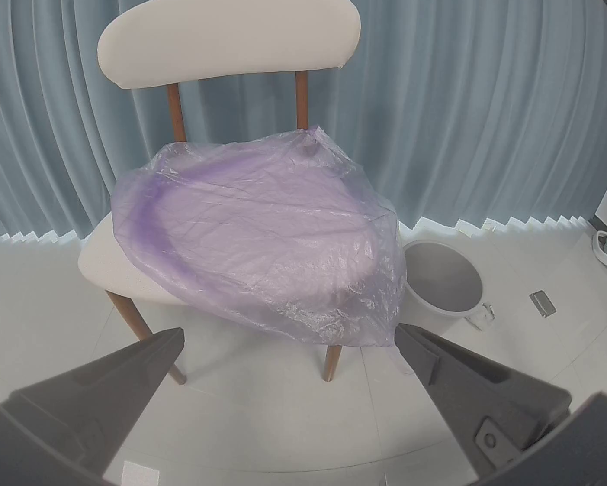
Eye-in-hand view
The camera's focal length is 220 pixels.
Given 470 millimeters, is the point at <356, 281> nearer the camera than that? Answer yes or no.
Yes
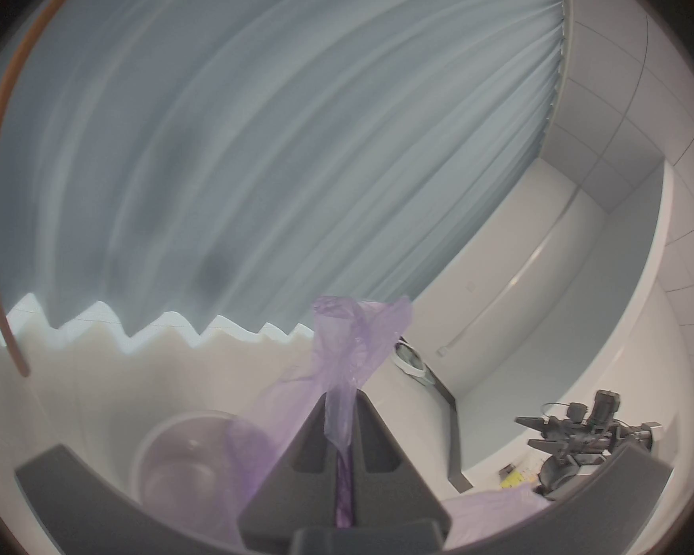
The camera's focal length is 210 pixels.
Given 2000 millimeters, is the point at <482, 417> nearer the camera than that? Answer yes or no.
Yes
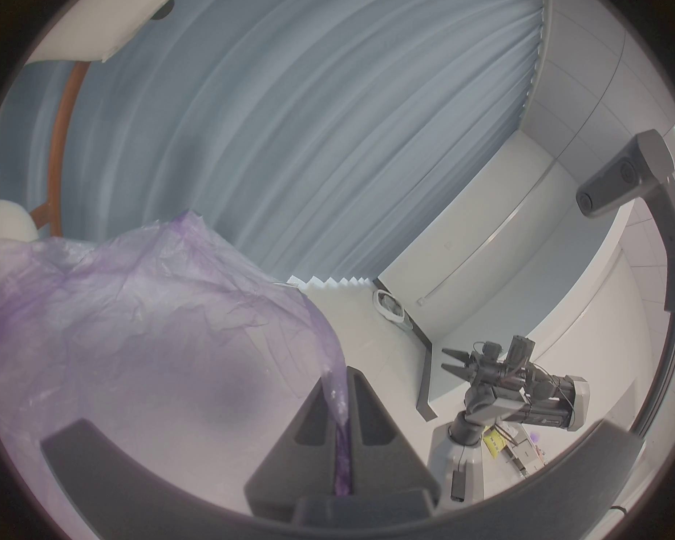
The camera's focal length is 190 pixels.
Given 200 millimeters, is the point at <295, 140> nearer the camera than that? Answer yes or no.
No
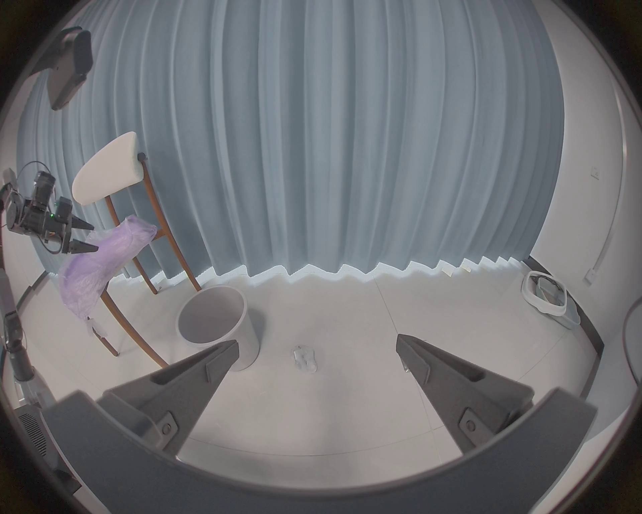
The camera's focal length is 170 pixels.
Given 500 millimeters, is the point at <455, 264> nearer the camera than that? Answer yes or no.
No
